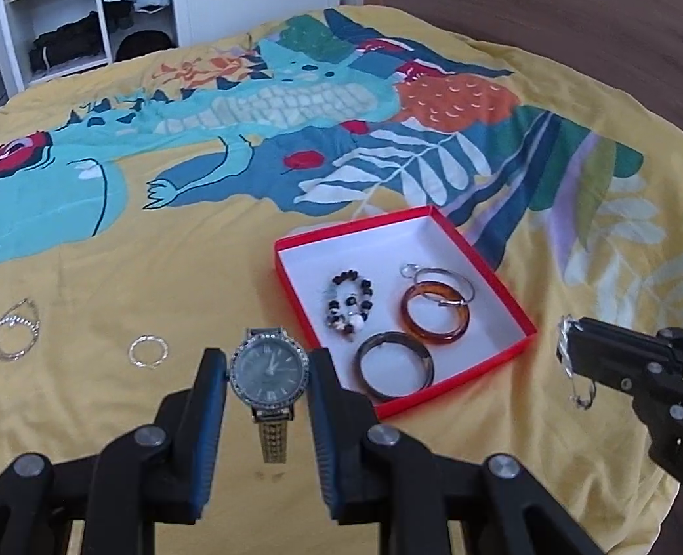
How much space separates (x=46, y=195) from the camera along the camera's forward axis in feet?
1.645

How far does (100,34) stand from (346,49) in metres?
1.044

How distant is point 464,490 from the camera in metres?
0.071

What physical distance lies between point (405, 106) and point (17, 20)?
4.856ft

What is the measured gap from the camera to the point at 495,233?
0.481 meters

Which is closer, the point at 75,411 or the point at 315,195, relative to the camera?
the point at 75,411

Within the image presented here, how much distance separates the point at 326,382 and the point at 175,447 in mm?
41

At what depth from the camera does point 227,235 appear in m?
0.460

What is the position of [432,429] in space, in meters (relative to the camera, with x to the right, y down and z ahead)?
(0.080, 0.127, 0.319)

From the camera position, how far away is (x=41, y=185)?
0.519 meters

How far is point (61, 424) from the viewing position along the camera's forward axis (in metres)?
0.280

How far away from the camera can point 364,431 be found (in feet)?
0.279

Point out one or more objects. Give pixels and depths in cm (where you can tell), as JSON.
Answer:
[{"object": "amber bangle", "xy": [437, 314]}, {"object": "beaded bracelet", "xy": [349, 304]}, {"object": "wooden headboard", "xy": [601, 2]}, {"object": "box", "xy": [453, 258], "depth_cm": 45.5}, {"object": "small silver ring", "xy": [148, 351]}, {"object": "dark-faced wristwatch", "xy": [269, 377], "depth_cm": 10.6}]

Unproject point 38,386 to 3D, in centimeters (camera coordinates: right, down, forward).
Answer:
(-28.6, 11.3, 29.9)

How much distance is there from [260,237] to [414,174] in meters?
0.258

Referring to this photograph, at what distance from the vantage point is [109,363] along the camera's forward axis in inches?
13.04

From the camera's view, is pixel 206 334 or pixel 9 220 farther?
pixel 9 220

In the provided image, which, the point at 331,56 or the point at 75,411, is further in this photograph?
the point at 331,56
